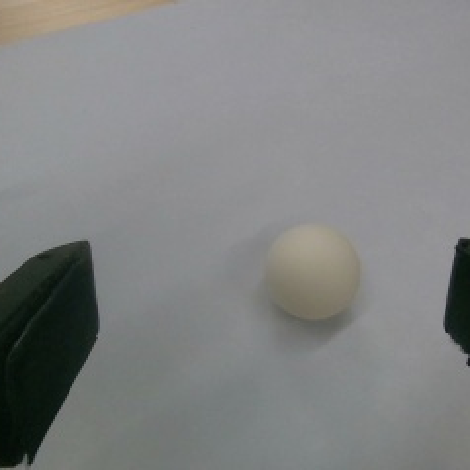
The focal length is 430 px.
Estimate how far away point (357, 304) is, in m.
0.195
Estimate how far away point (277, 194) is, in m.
0.227
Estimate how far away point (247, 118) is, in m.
0.257
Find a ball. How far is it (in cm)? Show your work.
Position in the image: (314, 271)
Opposite edges: (313, 224), (313, 320)
Apparent size = 320 - 224 = 96 px
Actual size: about 3.9 cm
Distance = focal length * actual size / apparent size = 430 * 3.9 / 96 = 17.5 cm
